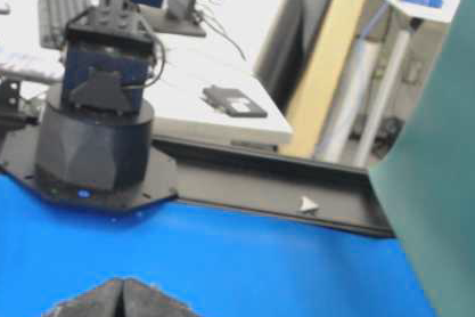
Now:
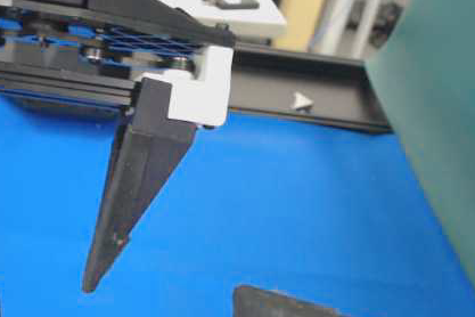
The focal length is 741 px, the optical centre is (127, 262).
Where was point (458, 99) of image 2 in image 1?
[457, 209]
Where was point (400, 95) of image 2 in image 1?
[401, 202]
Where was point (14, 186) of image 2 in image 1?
[31, 273]
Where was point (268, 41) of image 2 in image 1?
[275, 147]
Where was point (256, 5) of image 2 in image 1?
[265, 114]
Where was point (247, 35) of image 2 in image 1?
[256, 142]
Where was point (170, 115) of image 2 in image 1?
moved
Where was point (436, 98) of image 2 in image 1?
[436, 207]
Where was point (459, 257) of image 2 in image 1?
out of view
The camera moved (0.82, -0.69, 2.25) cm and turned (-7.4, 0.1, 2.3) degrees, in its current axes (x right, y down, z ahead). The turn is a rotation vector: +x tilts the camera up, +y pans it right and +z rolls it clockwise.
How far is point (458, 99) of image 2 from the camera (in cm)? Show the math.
Match in image 1: (457, 209)
Lens distortion: small
Without the rotation = (457, 209) rotated by (7.4, -0.1, -2.3) degrees = (457, 98)
Disparity in x = 457 − 458 = -1 px, too small to triangulate
Estimated depth ≈ 70.5 cm
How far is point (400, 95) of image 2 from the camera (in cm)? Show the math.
Match in image 1: (401, 202)
Lens distortion: small
Without the rotation = (401, 202) rotated by (7.4, -0.1, -2.3) degrees = (400, 93)
Disparity in y = 93 − 95 = -2 px, too small to triangulate
Estimated depth ≈ 81.8 cm
